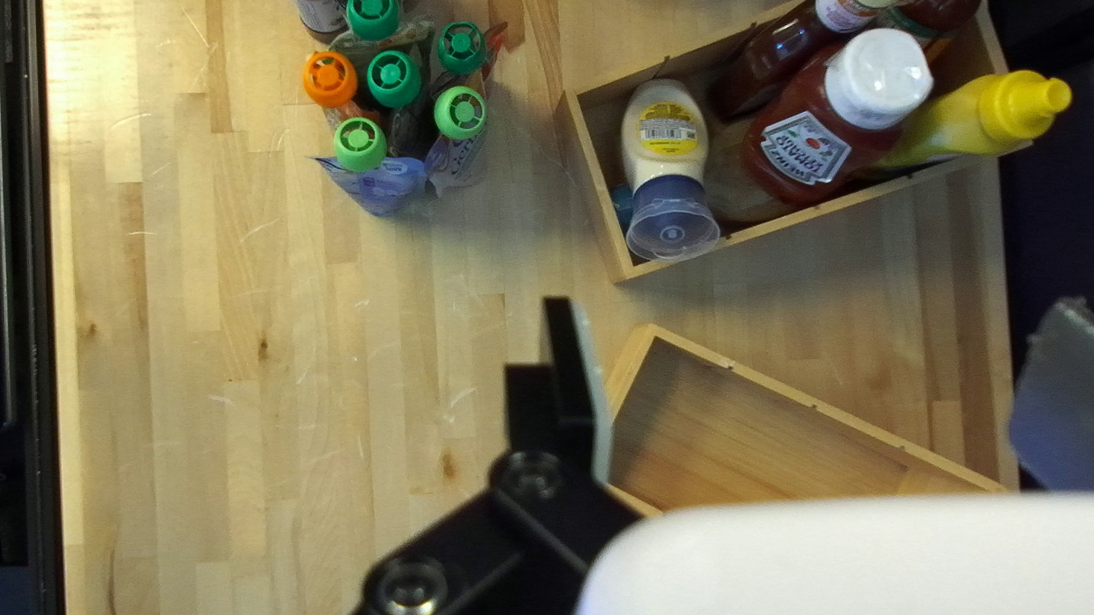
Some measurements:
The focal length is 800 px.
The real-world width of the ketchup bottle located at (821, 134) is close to 7.2 centimetres.
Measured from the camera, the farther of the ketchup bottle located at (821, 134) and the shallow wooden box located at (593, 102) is the shallow wooden box.
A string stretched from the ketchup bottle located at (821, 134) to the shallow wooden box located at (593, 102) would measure 17.4 centimetres.
